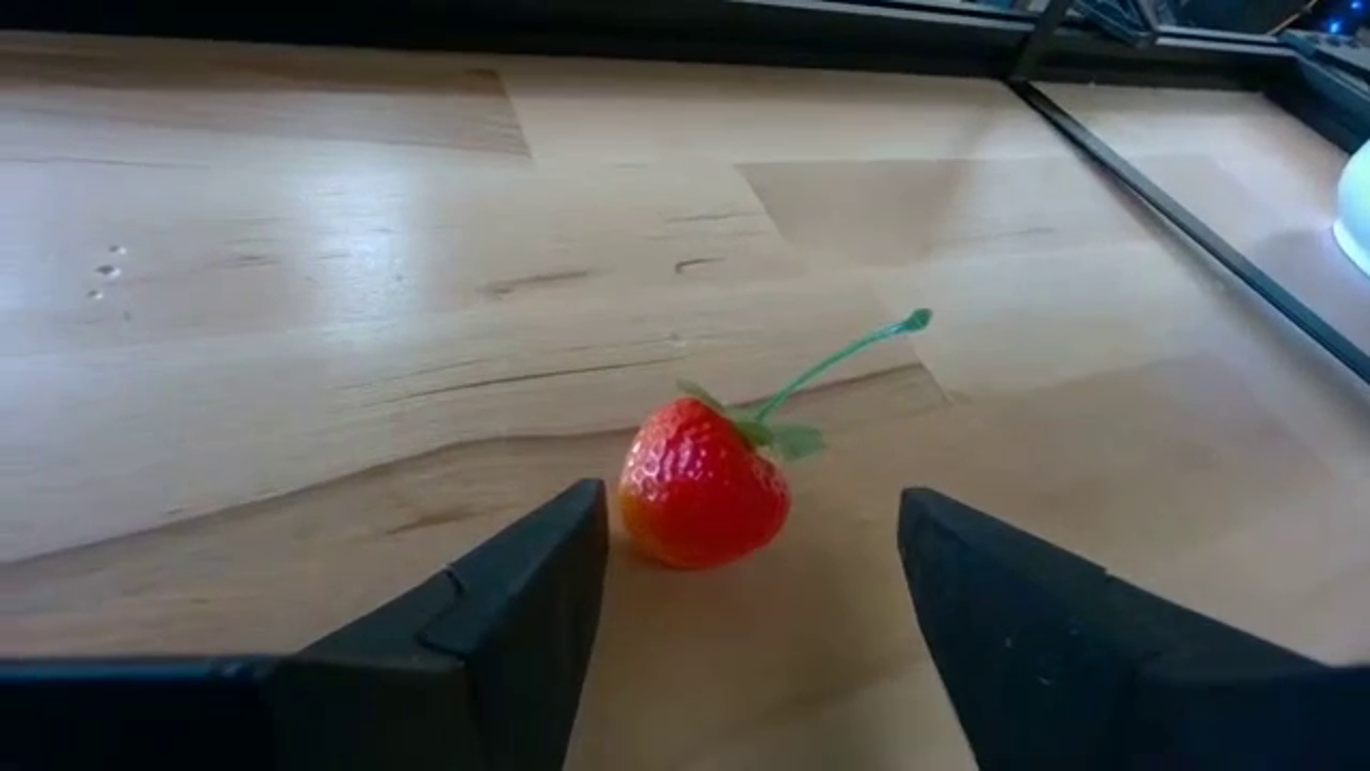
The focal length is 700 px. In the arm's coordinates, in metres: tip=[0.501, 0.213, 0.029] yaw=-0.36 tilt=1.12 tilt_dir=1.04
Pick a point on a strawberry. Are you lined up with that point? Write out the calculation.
Strawberry: at (703, 482)
Going straight down, the gripper lands at: (755, 512)
Offset right in the picture ≈ -0.012 m
Offset up in the picture ≈ -0.003 m
Picture right, in the arm's axes = (cos(yaw), sin(yaw)) = (cos(-0.36), sin(-0.36)) = (0.936, -0.352)
Picture up, in the arm's axes = (-sin(yaw), cos(yaw)) = (0.352, 0.936)
Move = offset right × picture right + offset up × picture up = -0.012 × (0.936, -0.352) + (-0.003) × (0.352, 0.936) = (-0.012, 0.001) m
New position = tip + move = (0.501, 0.213) + (-0.012, 0.001) = (0.489, 0.214) m
Distance to move = √((-0.012)² + 0.001²) = 0.012 m
Lined up (within 0.02 m)? 0.012 < 0.02, so yes
